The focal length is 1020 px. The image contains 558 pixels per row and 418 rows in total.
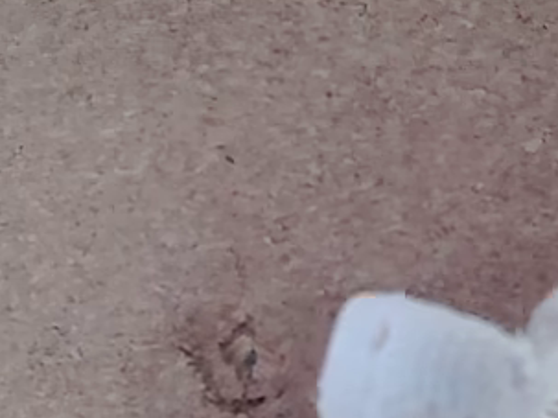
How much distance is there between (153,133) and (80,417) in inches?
1.74

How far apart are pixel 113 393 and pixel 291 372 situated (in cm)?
2.7

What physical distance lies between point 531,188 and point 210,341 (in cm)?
5.3

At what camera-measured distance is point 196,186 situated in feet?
0.49

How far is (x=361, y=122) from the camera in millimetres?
149

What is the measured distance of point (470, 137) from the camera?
14.8 cm

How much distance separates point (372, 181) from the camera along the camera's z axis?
0.488 ft

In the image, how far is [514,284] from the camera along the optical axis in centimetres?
14.7

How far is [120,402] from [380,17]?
0.228 feet

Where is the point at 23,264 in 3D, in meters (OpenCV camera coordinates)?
(-0.040, 0.008, 0.151)

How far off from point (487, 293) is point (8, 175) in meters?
0.07

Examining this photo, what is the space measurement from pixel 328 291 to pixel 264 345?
0.041 feet

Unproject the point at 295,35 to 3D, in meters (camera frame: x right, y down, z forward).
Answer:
(0.002, -0.026, 0.150)

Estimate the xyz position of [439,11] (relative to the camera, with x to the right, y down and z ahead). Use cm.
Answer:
(2.4, -3.0, 14.9)

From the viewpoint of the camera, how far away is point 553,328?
0.14 metres

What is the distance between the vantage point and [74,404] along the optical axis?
15.0 centimetres

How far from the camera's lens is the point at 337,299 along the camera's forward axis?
0.488ft

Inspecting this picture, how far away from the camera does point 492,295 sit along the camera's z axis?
5.81 inches
